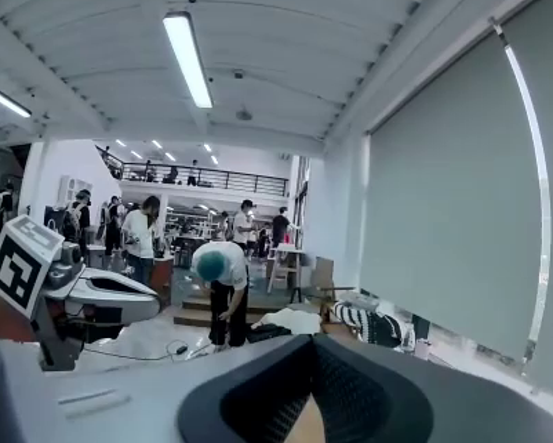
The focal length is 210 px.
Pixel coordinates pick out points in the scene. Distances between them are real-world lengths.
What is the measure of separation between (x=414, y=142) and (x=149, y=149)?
537.0 cm

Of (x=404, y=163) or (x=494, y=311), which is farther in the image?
(x=404, y=163)

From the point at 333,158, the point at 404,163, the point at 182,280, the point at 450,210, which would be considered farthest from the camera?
the point at 182,280

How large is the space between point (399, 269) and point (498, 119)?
127.5 centimetres

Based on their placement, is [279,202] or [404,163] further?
[279,202]

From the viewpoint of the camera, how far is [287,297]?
332.7 centimetres

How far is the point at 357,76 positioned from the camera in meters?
1.85

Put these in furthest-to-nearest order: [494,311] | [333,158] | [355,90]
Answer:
[333,158]
[355,90]
[494,311]

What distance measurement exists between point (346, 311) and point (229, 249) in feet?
3.72

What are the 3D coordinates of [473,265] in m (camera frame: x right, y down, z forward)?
(1.045, 0.226, 0.800)

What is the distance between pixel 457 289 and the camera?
887mm

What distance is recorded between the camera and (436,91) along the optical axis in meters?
1.17

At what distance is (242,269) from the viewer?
1.88 meters

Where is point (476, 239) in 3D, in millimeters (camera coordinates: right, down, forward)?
(1063, 80, 809)

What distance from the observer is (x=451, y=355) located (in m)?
0.97

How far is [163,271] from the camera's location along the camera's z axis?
2.92 metres

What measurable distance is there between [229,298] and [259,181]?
320.9 cm

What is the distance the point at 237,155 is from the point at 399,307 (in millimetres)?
4433

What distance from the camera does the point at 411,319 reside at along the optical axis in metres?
1.27

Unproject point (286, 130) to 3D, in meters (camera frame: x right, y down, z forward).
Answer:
(0.124, -1.469, 3.270)

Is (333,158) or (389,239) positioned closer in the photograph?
(389,239)

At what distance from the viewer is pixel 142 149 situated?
465.0 centimetres

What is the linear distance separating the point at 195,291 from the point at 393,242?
10.429ft
